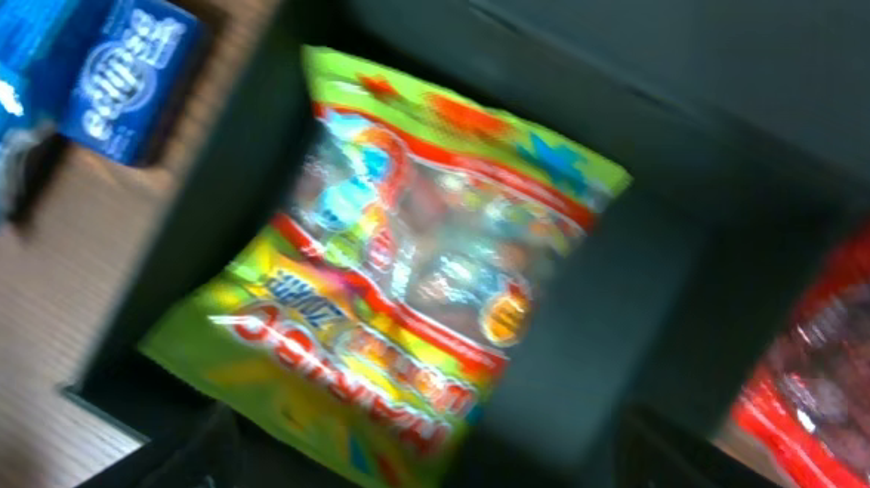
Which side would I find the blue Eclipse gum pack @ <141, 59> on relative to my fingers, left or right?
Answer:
left
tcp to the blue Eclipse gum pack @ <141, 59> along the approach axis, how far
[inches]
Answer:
6.4 inches
